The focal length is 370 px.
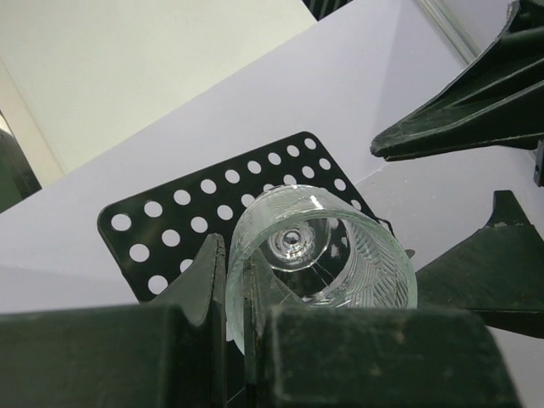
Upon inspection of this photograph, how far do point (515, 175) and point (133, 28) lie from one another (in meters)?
0.973

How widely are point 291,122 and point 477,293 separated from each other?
0.674 meters

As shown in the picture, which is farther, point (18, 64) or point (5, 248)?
point (18, 64)

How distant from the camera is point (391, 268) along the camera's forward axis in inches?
5.60

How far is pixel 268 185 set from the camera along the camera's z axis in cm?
55.1

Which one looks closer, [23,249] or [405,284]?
[405,284]

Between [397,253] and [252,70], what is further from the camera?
[252,70]

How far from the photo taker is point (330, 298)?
0.171 meters

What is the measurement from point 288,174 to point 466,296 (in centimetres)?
40.7

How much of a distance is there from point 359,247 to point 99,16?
3.471ft

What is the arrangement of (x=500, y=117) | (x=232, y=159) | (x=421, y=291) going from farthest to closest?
(x=232, y=159) > (x=421, y=291) > (x=500, y=117)

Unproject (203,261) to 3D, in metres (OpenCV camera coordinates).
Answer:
(-0.022, 0.018, 0.114)

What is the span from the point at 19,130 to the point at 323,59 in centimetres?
77.1

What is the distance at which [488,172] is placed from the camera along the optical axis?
31.74 inches

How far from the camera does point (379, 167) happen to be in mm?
805

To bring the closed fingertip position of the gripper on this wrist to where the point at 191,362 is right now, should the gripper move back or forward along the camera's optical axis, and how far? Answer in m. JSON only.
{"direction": "back", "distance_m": 0.099}

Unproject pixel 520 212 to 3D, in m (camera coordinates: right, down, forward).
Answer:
(0.149, 0.005, 0.229)

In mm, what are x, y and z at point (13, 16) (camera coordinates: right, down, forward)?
(-693, -502, 928)

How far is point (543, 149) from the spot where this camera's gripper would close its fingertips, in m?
0.184

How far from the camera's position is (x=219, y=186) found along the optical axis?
0.508 metres

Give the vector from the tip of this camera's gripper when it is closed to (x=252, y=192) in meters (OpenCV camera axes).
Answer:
(-0.015, -0.035, 0.382)

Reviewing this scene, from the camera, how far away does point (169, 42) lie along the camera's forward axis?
0.931 meters

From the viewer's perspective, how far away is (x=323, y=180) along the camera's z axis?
604mm

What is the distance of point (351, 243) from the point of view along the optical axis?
0.520ft

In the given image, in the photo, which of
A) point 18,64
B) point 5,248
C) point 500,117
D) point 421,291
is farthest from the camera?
point 18,64

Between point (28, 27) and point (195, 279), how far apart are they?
45.23 inches

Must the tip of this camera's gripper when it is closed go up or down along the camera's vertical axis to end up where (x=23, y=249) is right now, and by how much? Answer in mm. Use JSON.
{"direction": "down", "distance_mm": 81}
